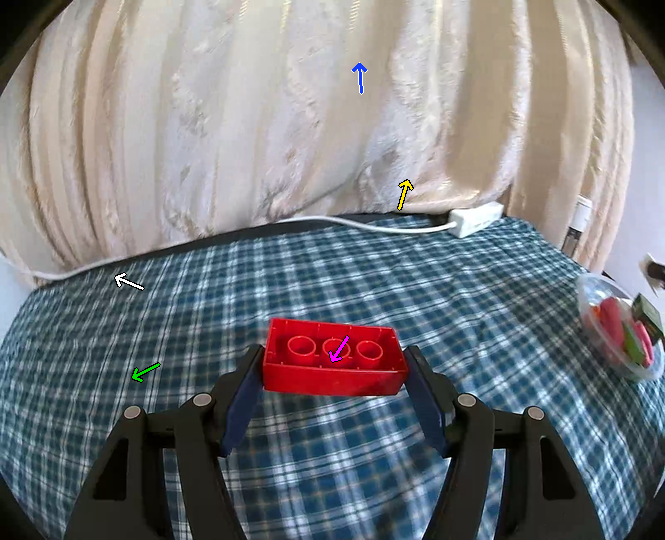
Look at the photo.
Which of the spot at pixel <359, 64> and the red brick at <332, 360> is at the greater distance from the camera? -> The spot at pixel <359, 64>
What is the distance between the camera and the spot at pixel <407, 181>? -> About 384 mm
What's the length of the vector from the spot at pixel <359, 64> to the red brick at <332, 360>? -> About 393 mm
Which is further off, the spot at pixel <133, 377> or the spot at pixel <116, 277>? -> The spot at pixel <116, 277>
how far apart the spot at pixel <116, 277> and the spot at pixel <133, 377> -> About 233 mm
